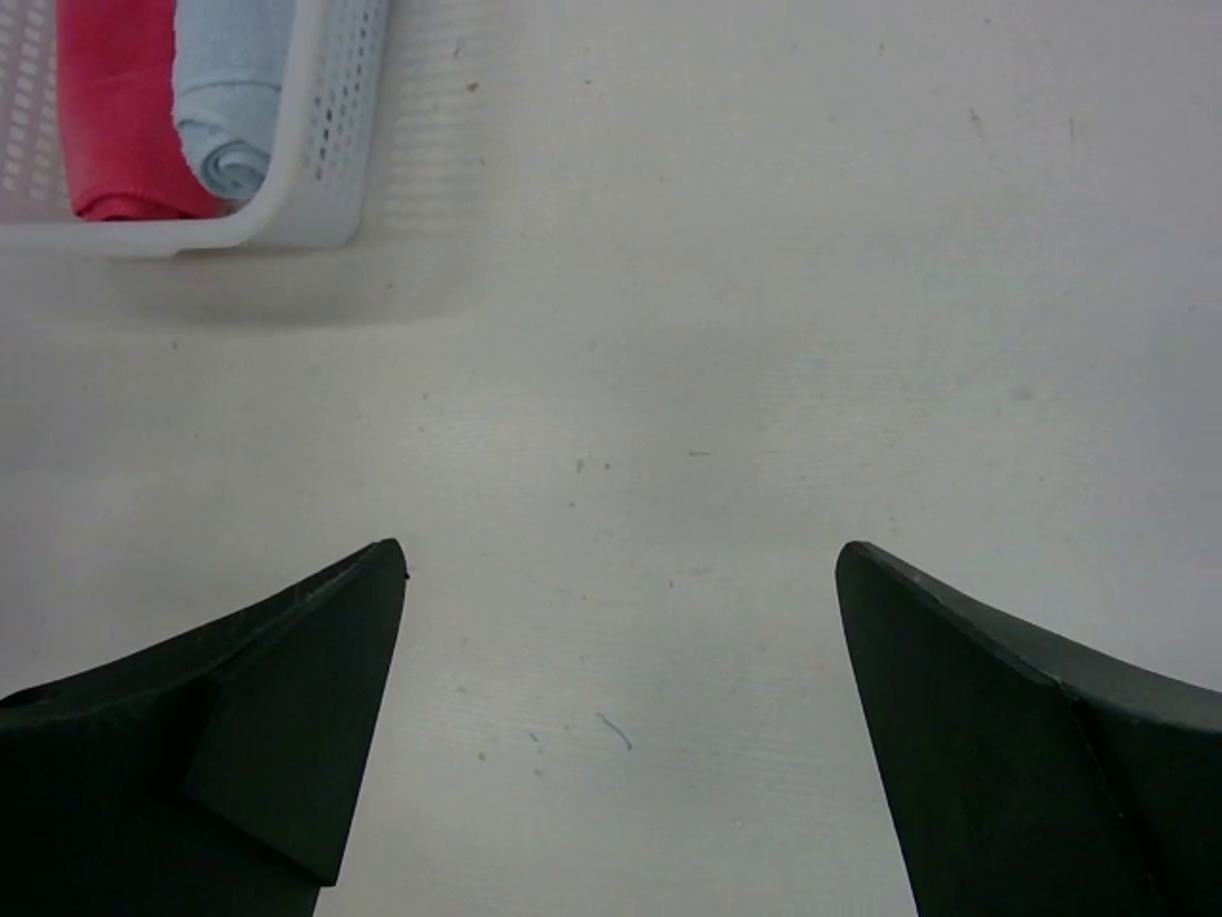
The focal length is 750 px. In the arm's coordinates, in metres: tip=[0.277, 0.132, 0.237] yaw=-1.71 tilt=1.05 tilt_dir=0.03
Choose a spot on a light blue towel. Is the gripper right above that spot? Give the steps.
Light blue towel: at (231, 56)
Where the gripper would land: (761, 574)
Error right in the picture ≈ -0.246 m
Error up in the picture ≈ 0.260 m
Picture right, in the arm's axes = (cos(yaw), sin(yaw)) = (cos(-1.71), sin(-1.71)) = (-0.139, -0.990)
Picture up, in the arm's axes = (-sin(yaw), cos(yaw)) = (0.990, -0.139)
Move = error right * picture right + error up * picture up = -0.246 * (-0.139, -0.990) + 0.260 * (0.990, -0.139) = (0.292, 0.207) m
Goal = tip + move = (0.277, 0.132) + (0.292, 0.207) = (0.569, 0.339) m
Length of the move = sqrt(0.292^2 + 0.207^2) = 0.358 m
Lined up (within 0.02 m)? 0.358 >= 0.02, so no
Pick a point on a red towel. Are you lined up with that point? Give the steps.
Red towel: at (128, 172)
Where the gripper would land: (761, 574)
Error right in the picture ≈ -0.330 m
Error up in the picture ≈ 0.221 m
Picture right, in the arm's axes = (cos(yaw), sin(yaw)) = (cos(-1.71), sin(-1.71)) = (-0.139, -0.990)
Picture up, in the arm's axes = (-sin(yaw), cos(yaw)) = (0.990, -0.139)
Move = error right * picture right + error up * picture up = -0.330 * (-0.139, -0.990) + 0.221 * (0.990, -0.139) = (0.265, 0.296) m
Goal = tip + move = (0.277, 0.132) + (0.265, 0.296) = (0.542, 0.428) m
Length of the move = sqrt(0.265^2 + 0.296^2) = 0.397 m
Lined up (within 0.02 m)? 0.397 >= 0.02, so no
